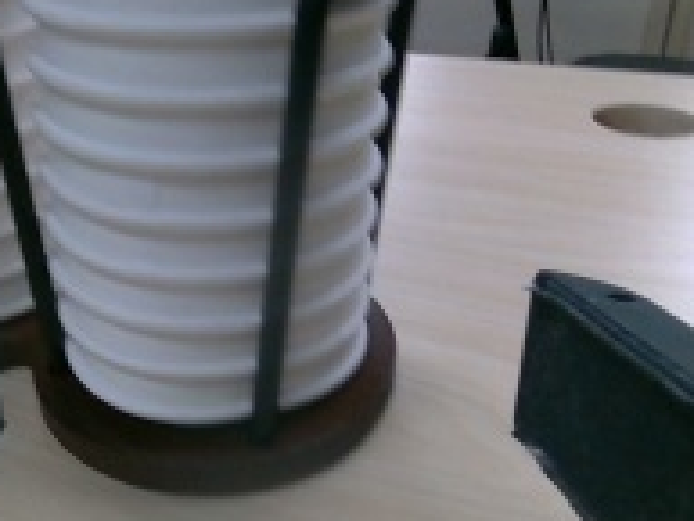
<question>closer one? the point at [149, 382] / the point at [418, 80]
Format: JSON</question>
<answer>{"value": "point at [149, 382]"}</answer>
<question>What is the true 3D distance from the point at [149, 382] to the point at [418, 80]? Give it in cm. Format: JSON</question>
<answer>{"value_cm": 35.1}</answer>
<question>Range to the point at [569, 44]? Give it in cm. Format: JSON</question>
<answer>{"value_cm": 148.3}</answer>
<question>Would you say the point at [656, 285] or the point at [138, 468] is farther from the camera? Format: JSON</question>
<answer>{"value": "point at [656, 285]"}</answer>
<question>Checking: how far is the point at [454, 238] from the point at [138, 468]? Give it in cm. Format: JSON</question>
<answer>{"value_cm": 16.9}</answer>
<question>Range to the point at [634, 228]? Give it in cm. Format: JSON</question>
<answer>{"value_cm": 32.7}</answer>
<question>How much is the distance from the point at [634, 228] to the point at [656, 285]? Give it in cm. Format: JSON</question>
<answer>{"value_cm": 4.3}</answer>
